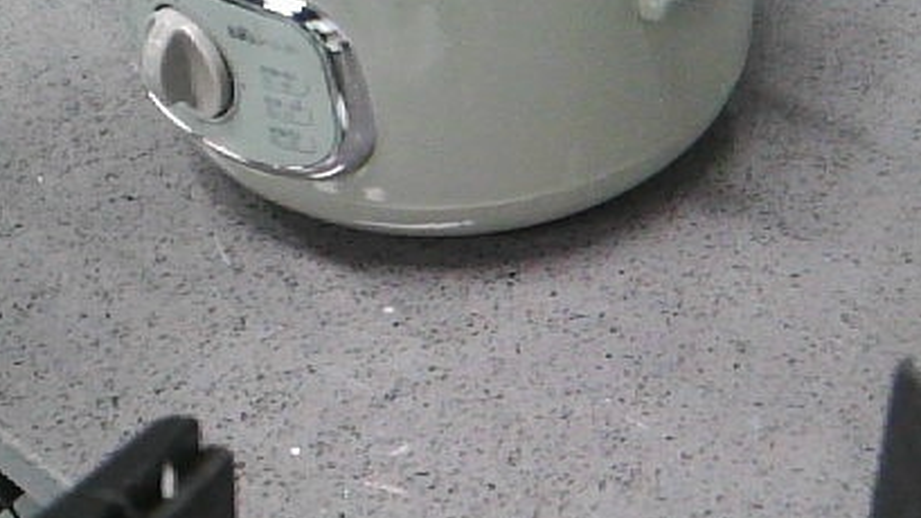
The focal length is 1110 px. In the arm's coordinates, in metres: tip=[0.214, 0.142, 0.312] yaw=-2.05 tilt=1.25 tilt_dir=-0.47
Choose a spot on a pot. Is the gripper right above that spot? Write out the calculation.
Pot: at (386, 75)
Where the gripper would land: below the picture
Gap right in the picture: about -0.052 m
Gap up in the picture: about 0.221 m
Picture right, in the arm's axes = (cos(yaw), sin(yaw)) = (cos(-2.05), sin(-2.05)) = (-0.461, -0.887)
Picture up, in the arm's axes = (-sin(yaw), cos(yaw)) = (0.887, -0.461)
Move = gap right * picture right + gap up * picture up = -0.052 * (-0.461, -0.887) + 0.221 * (0.887, -0.461) = (0.220, -0.056) m
Target = tip + move = (0.214, 0.142) + (0.220, -0.056) = (0.434, 0.086) m
Distance to move = sqrt(0.220^2 + (-0.056)^2) = 0.227 m
Lined up (within 0.02 m)? 0.227 >= 0.02, so no
